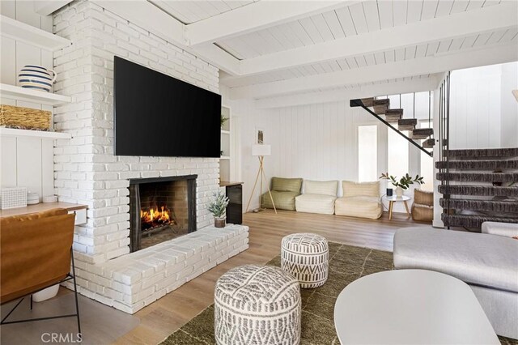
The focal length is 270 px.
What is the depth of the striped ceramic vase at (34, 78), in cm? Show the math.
Opposite edges: (17, 74), (55, 81)
Physical size: about 31.2 cm
Size in pixels = sqrt((55 - 17)^2 + (81 - 74)^2) = 39 px
Distance = focal length * physical size / size in pixels = 270 * 31.2 / 39 = 216.0 cm
